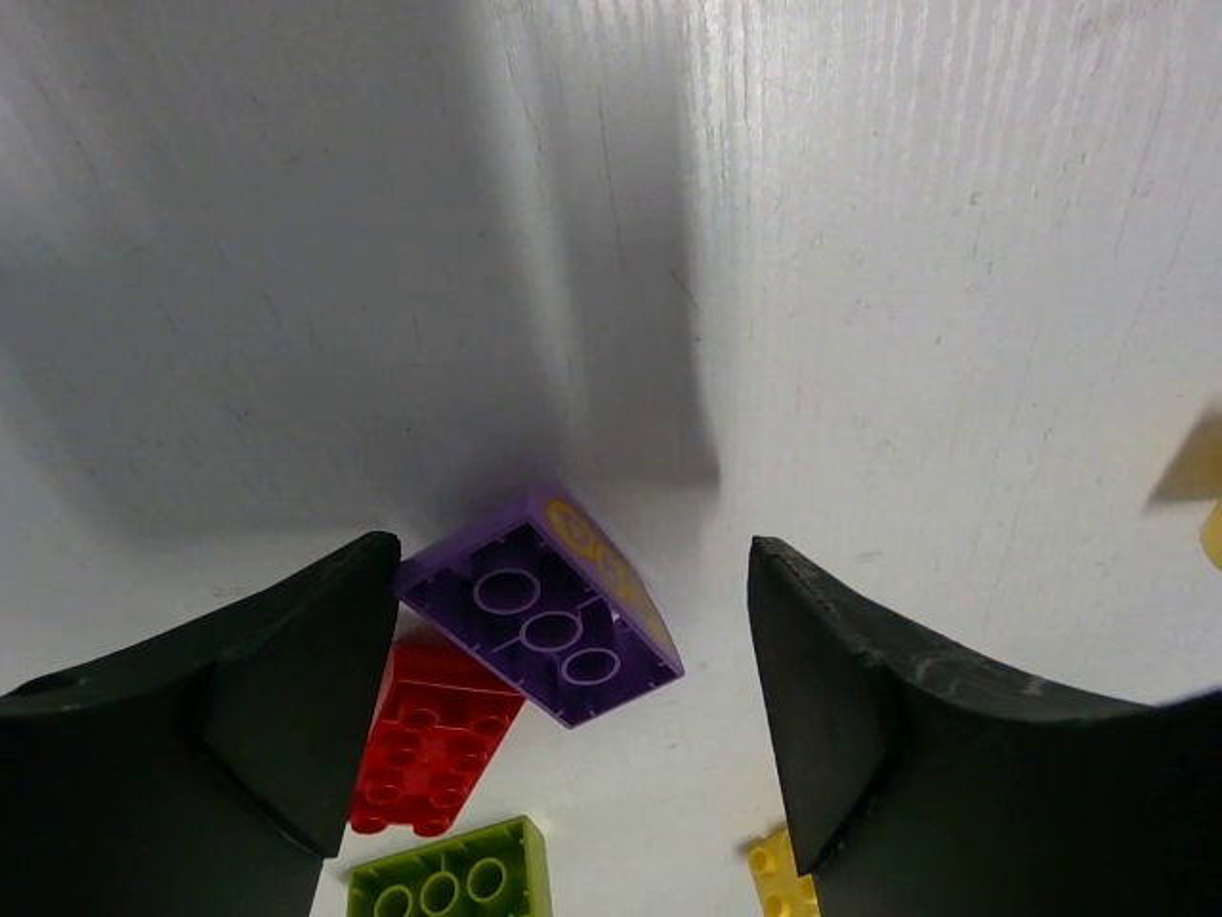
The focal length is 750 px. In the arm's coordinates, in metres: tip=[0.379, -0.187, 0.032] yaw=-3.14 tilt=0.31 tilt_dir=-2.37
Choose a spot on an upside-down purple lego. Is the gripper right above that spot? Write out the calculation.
Upside-down purple lego: at (545, 621)
Spot straight below the gripper: (569, 549)
Gap right in the picture ≈ -0.006 m
Gap up in the picture ≈ -0.017 m
Picture right, in the arm's axes = (cos(yaw), sin(yaw)) = (cos(-3.14), sin(-3.14)) = (-1.000, -0.002)
Picture up, in the arm's axes = (-sin(yaw), cos(yaw)) = (0.002, -1.000)
Move = gap right · picture right + gap up · picture up = -0.006 · (-1.000, -0.002) + (-0.017) · (0.002, -1.000) = (0.006, 0.017) m
New position = tip + move = (0.379, -0.187) + (0.006, 0.017) = (0.385, -0.170) m
Distance to move = √(0.006² + 0.017²) = 0.018 m
Lined up (within 0.02 m)? 0.018 < 0.02, so yes
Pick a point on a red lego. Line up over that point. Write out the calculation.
Red lego: at (430, 736)
Spot straight below the gripper: (569, 549)
Gap right in the picture ≈ -0.036 m
Gap up in the picture ≈ -0.055 m
Picture right, in the arm's axes = (cos(yaw), sin(yaw)) = (cos(-3.14), sin(-3.14)) = (-1.000, -0.002)
Picture up, in the arm's axes = (-sin(yaw), cos(yaw)) = (0.002, -1.000)
Move = gap right · picture right + gap up · picture up = -0.036 · (-1.000, -0.002) + (-0.055) · (0.002, -1.000) = (0.036, 0.055) m
New position = tip + move = (0.379, -0.187) + (0.036, 0.055) = (0.415, -0.132) m
Distance to move = √(0.036² + 0.055²) = 0.066 m
Lined up to begin with (within 0.02 m)? 0.066 ≥ 0.02, so no
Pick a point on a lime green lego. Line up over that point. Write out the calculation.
Lime green lego: at (449, 883)
Spot straight below the gripper: (569, 549)
Gap right in the picture ≈ -0.043 m
Gap up in the picture ≈ -0.152 m
Picture right, in the arm's axes = (cos(yaw), sin(yaw)) = (cos(-3.14), sin(-3.14)) = (-1.000, -0.002)
Picture up, in the arm's axes = (-sin(yaw), cos(yaw)) = (0.002, -1.000)
Move = gap right · picture right + gap up · picture up = -0.043 · (-1.000, -0.002) + (-0.152) · (0.002, -1.000) = (0.043, 0.152) m
New position = tip + move = (0.379, -0.187) + (0.043, 0.152) = (0.422, -0.035) m
Distance to move = √(0.043² + 0.152²) = 0.158 m
Lined up to begin with (within 0.02 m)? 0.158 ≥ 0.02, so no
